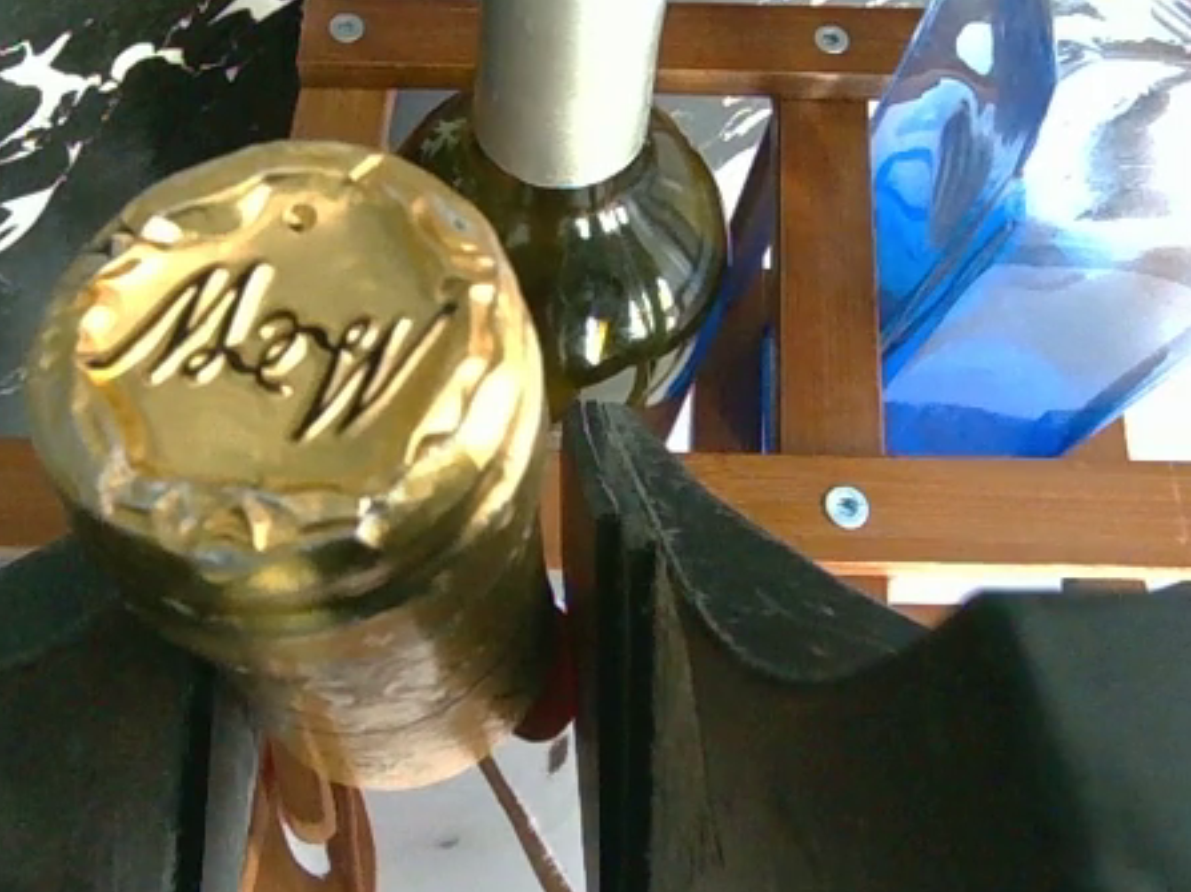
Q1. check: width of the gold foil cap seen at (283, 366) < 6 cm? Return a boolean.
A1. true

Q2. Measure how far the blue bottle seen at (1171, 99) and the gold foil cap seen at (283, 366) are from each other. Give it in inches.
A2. 5.8

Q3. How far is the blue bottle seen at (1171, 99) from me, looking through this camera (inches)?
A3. 6.4

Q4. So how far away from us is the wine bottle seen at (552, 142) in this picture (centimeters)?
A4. 18.0

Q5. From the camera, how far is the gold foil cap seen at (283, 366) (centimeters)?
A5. 6.8

